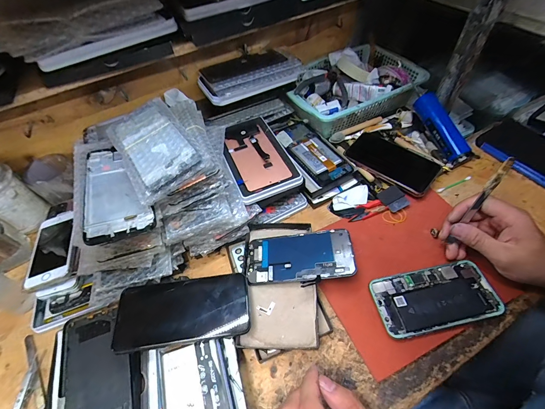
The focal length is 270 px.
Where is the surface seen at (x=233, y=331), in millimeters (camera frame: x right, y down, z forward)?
(-46, 148, 316)

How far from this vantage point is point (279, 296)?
35.9cm

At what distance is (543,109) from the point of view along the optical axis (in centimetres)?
50.0

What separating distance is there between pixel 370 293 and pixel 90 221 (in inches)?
13.89

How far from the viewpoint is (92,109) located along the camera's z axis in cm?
45.7

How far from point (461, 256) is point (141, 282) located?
1.386 ft

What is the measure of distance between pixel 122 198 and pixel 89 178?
0.184 ft

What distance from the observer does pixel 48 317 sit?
14.57 inches

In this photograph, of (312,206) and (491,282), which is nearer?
(491,282)

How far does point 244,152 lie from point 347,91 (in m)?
0.26

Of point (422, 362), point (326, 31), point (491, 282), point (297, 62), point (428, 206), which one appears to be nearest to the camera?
point (422, 362)

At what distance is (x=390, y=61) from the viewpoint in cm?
58.3

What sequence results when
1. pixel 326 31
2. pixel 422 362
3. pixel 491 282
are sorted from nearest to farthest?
pixel 422 362, pixel 491 282, pixel 326 31

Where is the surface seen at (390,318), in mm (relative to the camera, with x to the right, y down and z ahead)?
(146, 141, 336)

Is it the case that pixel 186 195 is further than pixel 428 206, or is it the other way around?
pixel 428 206

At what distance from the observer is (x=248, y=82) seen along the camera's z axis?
1.522 feet

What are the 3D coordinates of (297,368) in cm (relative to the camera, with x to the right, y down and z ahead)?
(2.9, 19.6, 32.3)

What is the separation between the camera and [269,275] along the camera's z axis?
14.41 inches

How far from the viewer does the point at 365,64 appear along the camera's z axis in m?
0.61

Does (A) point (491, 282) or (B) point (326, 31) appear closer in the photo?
(A) point (491, 282)

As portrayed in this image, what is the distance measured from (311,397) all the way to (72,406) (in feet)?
0.85

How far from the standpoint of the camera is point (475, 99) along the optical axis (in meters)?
0.65

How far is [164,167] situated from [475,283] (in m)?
0.41
